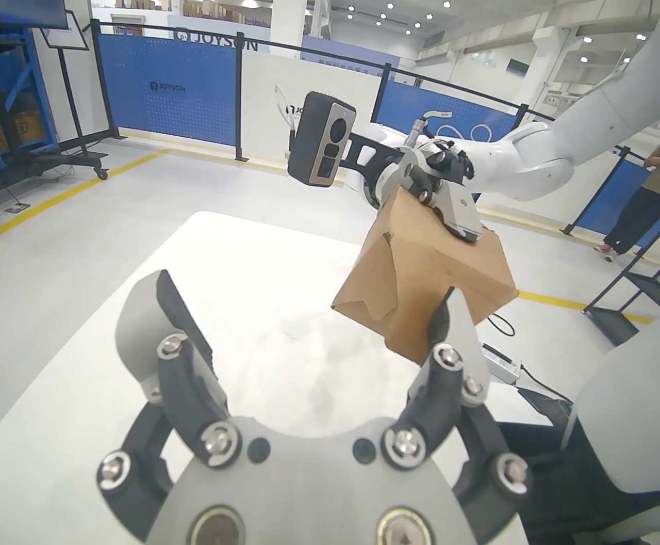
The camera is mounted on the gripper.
Question: How far away from the viewer does the point at column 348, row 115 sit in centimeters? Round it. Number only.
Answer: 19

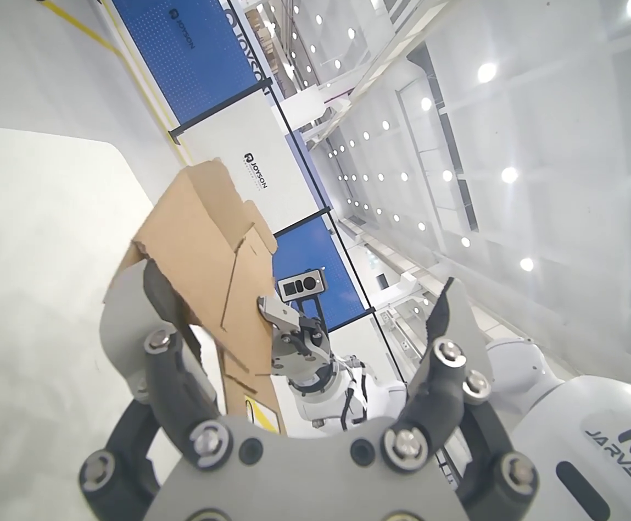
Question: How far away from the viewer does the point at column 87, row 51 sit in centimeters? Round it. Number only.
Answer: 176

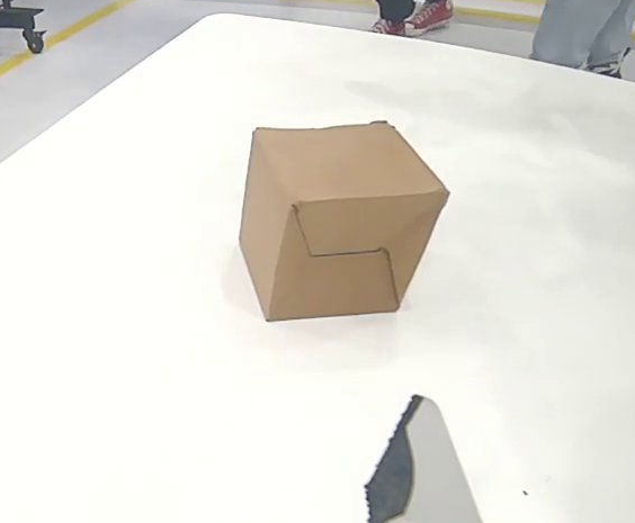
Question: How far away from the viewer does the point at column 1, row 65 sit in centimeters? Round it. Number only.
Answer: 230

